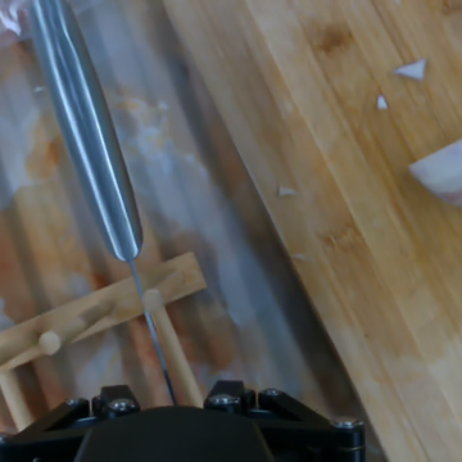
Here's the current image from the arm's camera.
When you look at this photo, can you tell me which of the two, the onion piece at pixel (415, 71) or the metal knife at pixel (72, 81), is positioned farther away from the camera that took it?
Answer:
the onion piece
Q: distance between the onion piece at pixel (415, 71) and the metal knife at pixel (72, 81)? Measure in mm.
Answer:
approximately 176 millimeters
